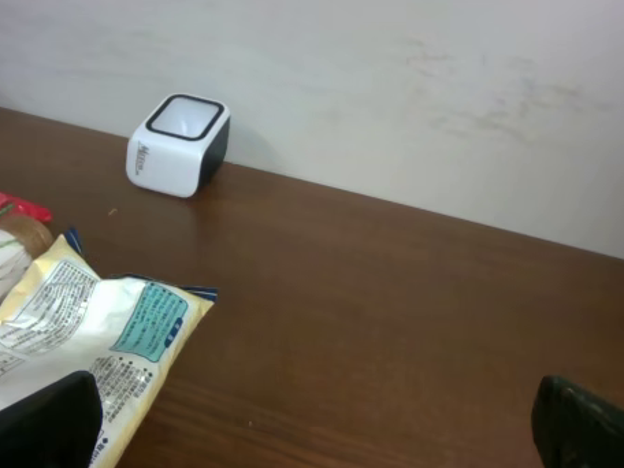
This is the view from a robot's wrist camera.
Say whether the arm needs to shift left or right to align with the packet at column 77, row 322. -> left
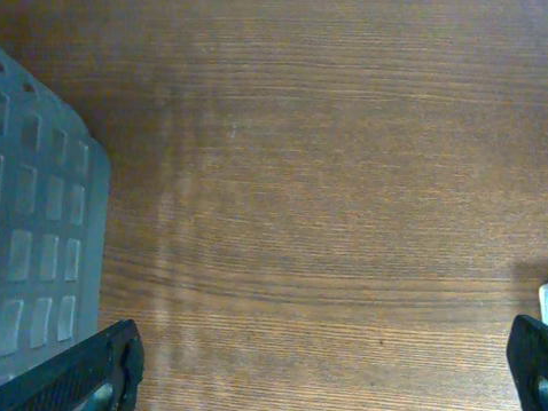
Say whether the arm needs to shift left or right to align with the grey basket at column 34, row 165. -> left
